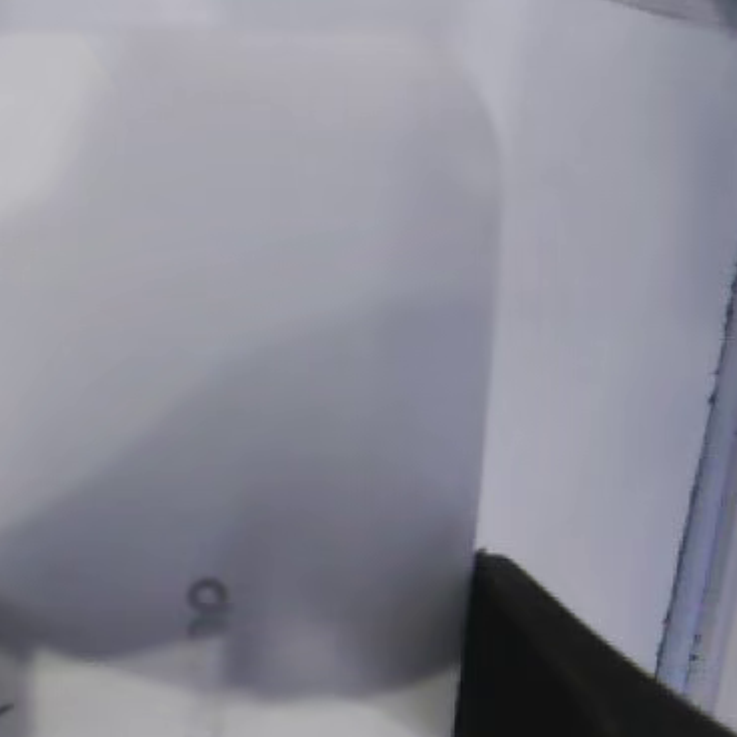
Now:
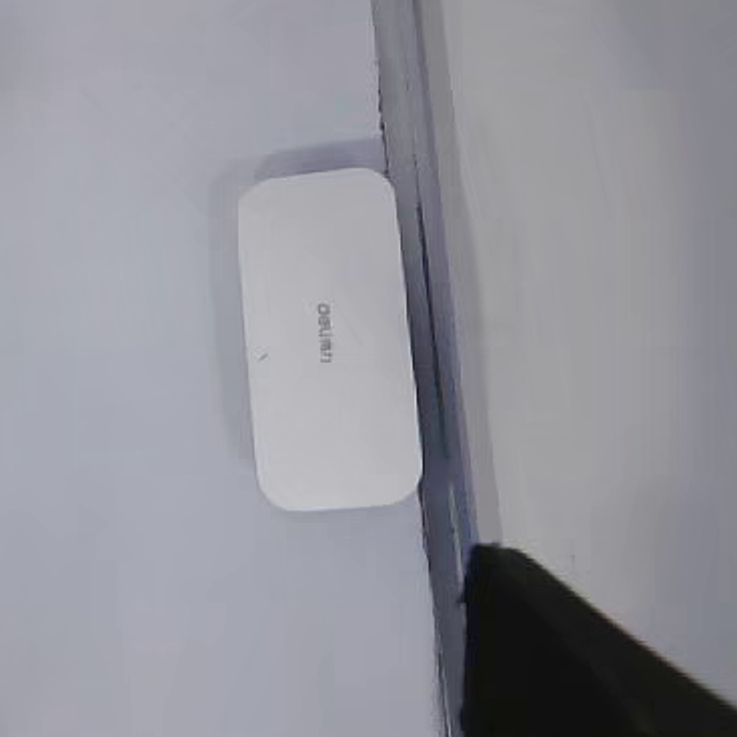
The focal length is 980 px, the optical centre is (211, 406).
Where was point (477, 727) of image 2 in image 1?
on the gripper
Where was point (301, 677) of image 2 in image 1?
out of view
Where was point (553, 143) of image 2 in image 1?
out of view
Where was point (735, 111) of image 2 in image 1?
out of view
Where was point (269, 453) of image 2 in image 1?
hidden
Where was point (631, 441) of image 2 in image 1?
out of view
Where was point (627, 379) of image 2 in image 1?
out of view
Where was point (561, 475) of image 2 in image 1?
out of view
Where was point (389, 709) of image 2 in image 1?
out of view
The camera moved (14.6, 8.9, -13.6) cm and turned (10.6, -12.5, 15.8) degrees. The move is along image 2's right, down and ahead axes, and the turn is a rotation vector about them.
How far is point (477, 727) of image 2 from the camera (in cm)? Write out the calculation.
Match in image 1: it moves with the camera, so can't triangulate
Depth ≈ 11.5 cm
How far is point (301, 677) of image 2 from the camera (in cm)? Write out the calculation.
Match in image 1: out of view, so can't triangulate
Depth ≈ 39.2 cm
